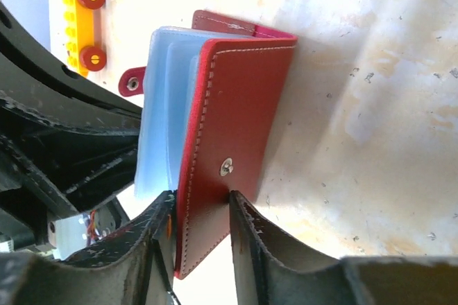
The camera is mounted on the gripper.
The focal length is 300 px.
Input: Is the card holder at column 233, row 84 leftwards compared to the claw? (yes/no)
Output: No.
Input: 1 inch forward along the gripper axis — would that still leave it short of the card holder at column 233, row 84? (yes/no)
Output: No.
